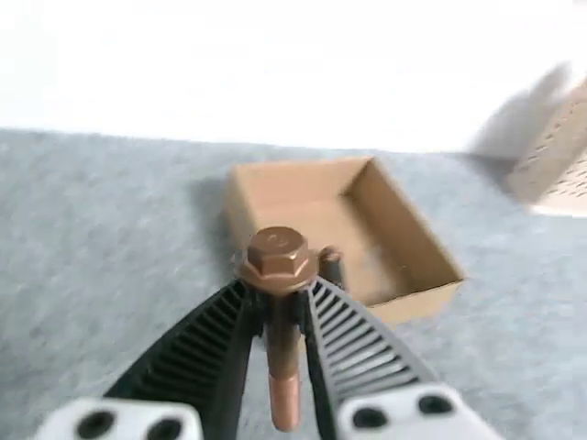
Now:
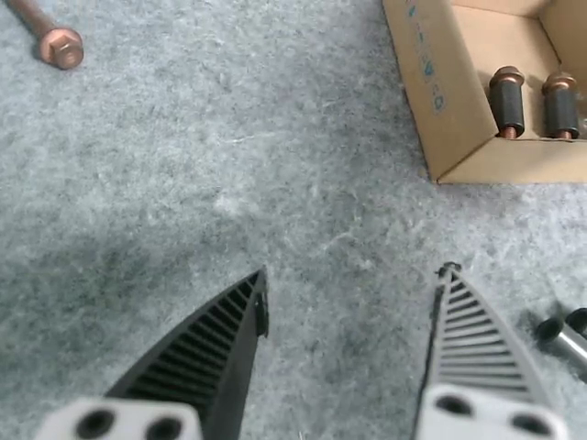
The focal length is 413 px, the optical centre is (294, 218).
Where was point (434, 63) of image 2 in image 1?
hidden
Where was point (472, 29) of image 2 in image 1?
[301, 221]
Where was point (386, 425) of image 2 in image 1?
out of view
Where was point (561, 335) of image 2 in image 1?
out of view
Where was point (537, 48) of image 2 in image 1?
[354, 222]
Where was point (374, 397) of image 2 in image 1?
out of view
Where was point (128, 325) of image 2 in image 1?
out of view
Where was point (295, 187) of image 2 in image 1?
hidden
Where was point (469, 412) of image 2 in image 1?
on the gripper
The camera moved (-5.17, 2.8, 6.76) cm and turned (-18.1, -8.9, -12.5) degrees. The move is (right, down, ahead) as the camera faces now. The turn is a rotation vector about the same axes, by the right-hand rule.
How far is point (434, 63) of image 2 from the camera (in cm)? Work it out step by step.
Same point in image 1: hidden, so can't triangulate
Depth by eye ~ 23.7 cm
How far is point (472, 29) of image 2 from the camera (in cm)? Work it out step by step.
Same point in image 1: (301, 221)
Lens distortion: small
Corrected for the turn = (301, 221) rotated by (18.1, 8.9, 12.5) degrees = (382, 95)
Parallax in x = 382 - 472 = -90 px
Pixels from centre = 382 - 294 = 88 px
Depth = (focal length * move right - pixels from centre * move ahead) / parallax = (413 * (-5.17) - 88 * 6.76) / (-90) = (-2135.21 - 594.88) / (-90) = -2730.09 / (-90) = 30.3 cm
